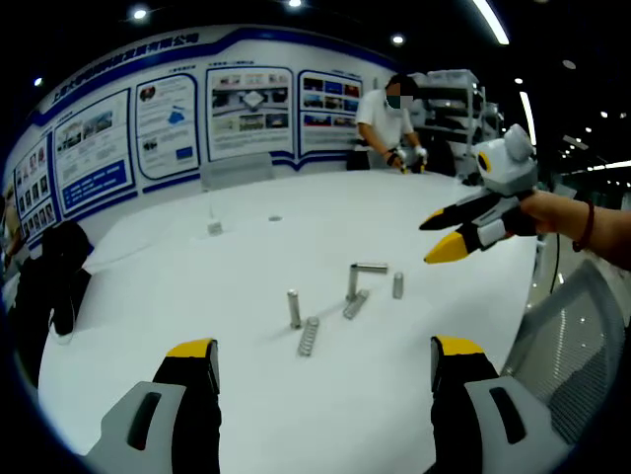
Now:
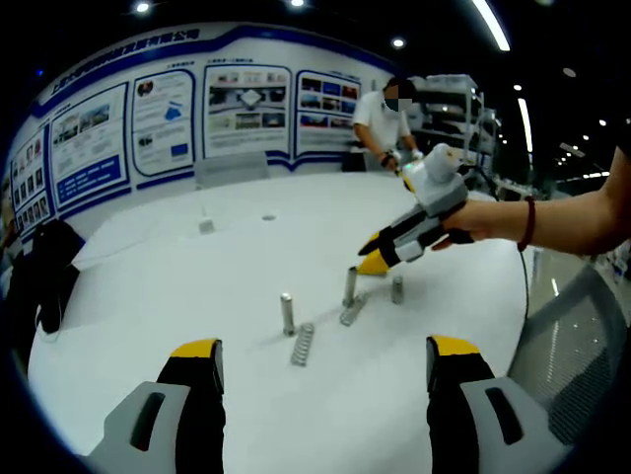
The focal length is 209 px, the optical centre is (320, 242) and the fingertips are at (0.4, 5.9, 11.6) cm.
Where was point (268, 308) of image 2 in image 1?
[274, 304]
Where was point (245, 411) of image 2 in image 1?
[249, 403]
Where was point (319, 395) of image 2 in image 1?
[323, 385]
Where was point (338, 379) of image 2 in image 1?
[341, 370]
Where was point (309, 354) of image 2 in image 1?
[314, 347]
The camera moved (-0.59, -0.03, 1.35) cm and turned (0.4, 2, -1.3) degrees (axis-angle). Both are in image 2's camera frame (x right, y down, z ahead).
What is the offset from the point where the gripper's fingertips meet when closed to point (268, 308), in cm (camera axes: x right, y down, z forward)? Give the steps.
In image 1: (274, 304)
Lens distortion: small
With the camera's turn undone = (274, 304) rotated by (-0.4, -2, 1.3) degrees = (265, 305)
Parallax in x = 265 − 268 = -3 px, too small to triangulate
Estimated depth ≈ 26.6 cm
Right of the camera ≈ -7.0 cm
Down from the camera ≈ 9.0 cm
Offset = (right, down, depth) − fingertips = (-7.0, 9.0, 26.6) − (0.4, 5.9, 11.6) = (-7.4, 3.1, 15.0) cm
If I closed now, would that point be between the fingertips? no
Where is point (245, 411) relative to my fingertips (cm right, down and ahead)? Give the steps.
In image 1: (249, 403)
Lens distortion: too large to triangulate
Estimated depth ≈ 13.7 cm
Right of the camera ≈ -7.0 cm
Down from the camera ≈ 15.7 cm
Offset = (right, down, depth) − fingertips = (-7.0, 15.7, 13.7) − (0.4, 5.9, 11.6) = (-7.4, 9.8, 2.1) cm
If I closed now, would that point be between the fingertips? no
